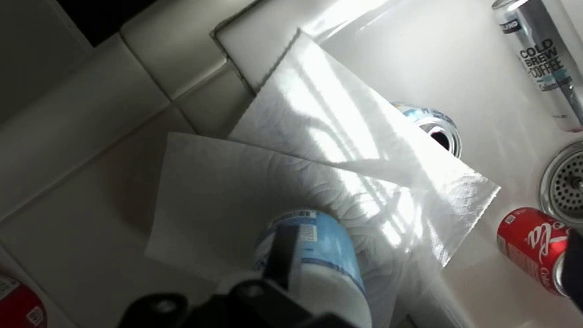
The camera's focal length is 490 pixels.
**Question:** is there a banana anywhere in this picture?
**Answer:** no, there isn't

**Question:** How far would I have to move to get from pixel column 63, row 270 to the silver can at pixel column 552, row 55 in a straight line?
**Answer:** 45.9 cm

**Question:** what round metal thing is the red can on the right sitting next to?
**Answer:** the sink drain

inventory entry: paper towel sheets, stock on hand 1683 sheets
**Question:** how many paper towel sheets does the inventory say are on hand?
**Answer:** 1683 sheets

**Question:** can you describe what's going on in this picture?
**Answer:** a black gripper is at a blue and white can over some paper towels at the edge of a white sink, with a cold brew coffee can, a red cola can and another can in the sink.

